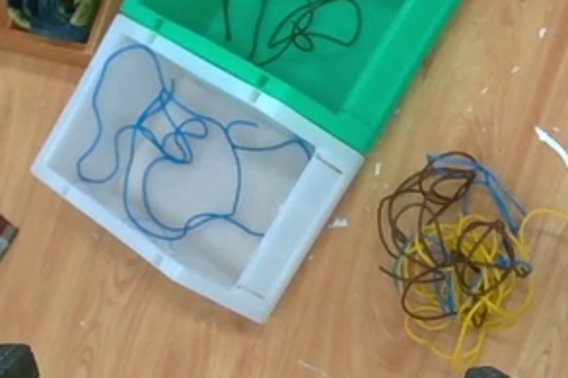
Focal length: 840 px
Query: Suppose two copies of the white bin located at (x=156, y=172) slid sideways at the same speed in opposite directions. Which way, right or left, is the one that exits the photo first going?
1) left 2) right
Result: 1
Query: Compared with the spot now at the image centre, does the white bin located at (x=156, y=172) slip out of the picture earlier or later when the camera turns right?
1) earlier 2) later
Result: 1
